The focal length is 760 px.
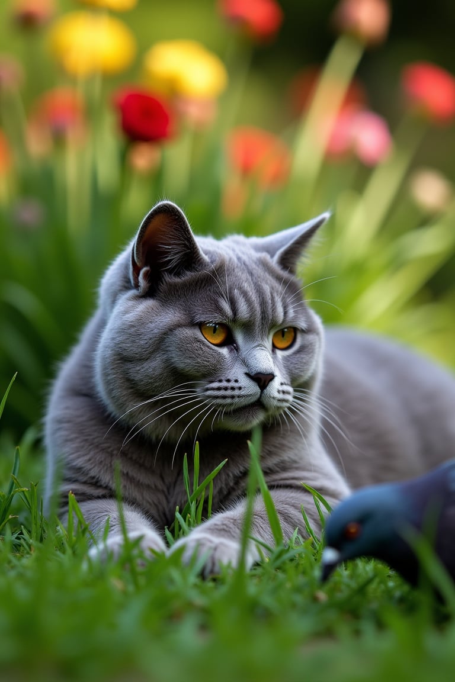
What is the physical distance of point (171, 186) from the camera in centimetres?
360

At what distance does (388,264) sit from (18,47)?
4460 millimetres

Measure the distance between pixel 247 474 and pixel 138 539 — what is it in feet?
1.82

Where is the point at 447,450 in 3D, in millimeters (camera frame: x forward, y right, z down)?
(2742, 795, 395)

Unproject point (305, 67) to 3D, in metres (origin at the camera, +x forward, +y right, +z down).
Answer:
(7.76, 0.80, -2.80)

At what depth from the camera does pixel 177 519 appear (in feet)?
5.43

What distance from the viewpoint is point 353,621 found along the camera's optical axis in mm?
1196

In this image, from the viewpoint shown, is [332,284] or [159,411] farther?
[332,284]

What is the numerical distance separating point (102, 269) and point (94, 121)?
2.36 feet

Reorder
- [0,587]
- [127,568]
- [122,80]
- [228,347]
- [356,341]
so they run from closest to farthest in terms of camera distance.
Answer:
[0,587]
[127,568]
[228,347]
[356,341]
[122,80]

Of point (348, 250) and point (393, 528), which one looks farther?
point (348, 250)

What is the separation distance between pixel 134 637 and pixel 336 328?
96.7 inches

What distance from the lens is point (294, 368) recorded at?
1.89 m

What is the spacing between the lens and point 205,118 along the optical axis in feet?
12.6

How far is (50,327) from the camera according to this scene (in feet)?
10.4

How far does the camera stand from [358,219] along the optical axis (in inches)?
160

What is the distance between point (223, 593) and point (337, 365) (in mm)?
1529

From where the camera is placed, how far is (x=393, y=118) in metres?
7.72

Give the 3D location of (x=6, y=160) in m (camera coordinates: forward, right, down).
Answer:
(3.85, -1.12, -0.92)

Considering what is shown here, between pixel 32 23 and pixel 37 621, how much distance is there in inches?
122

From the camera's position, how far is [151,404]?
1.80 m

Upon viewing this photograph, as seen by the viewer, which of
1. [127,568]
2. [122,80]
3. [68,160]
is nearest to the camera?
[127,568]

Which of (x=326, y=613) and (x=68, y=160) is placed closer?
(x=326, y=613)
